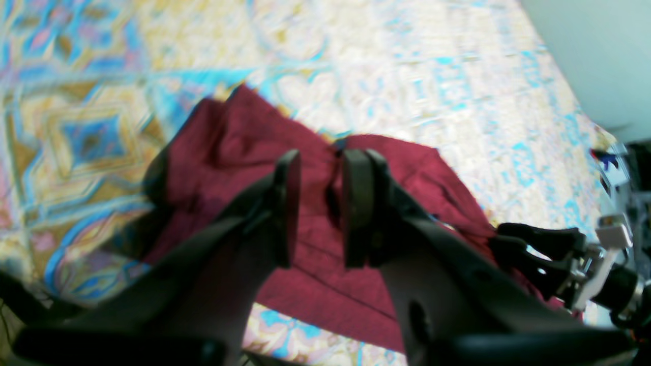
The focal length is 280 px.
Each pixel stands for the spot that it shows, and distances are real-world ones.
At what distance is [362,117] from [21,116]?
270mm

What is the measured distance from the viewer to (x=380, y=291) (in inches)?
10.31

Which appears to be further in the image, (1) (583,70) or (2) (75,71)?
(1) (583,70)

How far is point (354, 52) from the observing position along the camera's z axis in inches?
12.70

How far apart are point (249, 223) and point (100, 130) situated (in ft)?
0.549

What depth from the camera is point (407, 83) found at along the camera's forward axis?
1.211ft

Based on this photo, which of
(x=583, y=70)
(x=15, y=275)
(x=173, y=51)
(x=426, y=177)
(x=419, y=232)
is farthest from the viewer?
(x=583, y=70)

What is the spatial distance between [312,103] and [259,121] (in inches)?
2.94

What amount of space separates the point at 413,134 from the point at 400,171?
6.3 centimetres

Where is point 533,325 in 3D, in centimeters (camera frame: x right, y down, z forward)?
(3.6, 2.5, 4.8)

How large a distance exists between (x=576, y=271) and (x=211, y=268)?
1.431 ft

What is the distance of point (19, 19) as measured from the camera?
0.542 ft

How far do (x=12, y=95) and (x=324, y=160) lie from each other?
8.27 inches

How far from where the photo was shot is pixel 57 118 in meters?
0.168

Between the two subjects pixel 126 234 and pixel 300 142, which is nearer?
pixel 126 234

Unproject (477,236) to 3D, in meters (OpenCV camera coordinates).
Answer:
(0.209, 0.072, 0.392)

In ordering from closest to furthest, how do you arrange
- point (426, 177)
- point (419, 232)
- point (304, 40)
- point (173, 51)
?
point (419, 232) → point (173, 51) → point (304, 40) → point (426, 177)

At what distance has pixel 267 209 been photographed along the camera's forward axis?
8.7 centimetres

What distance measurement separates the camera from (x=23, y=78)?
0.531 feet

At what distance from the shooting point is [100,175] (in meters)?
0.175

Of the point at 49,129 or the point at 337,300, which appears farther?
the point at 337,300

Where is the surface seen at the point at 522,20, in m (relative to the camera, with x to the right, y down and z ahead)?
(0.455, -0.392, 0.649)

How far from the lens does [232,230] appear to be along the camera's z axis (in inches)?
2.92
